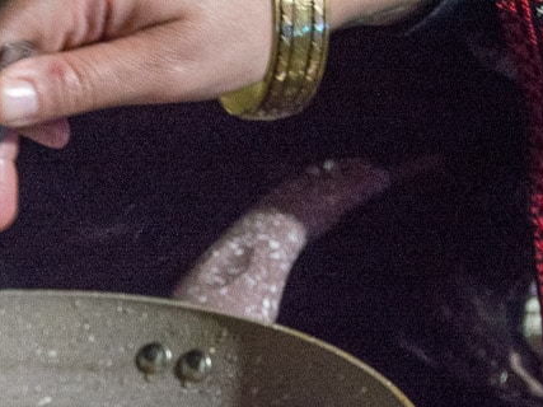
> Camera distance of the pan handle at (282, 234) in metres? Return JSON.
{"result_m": 0.699}
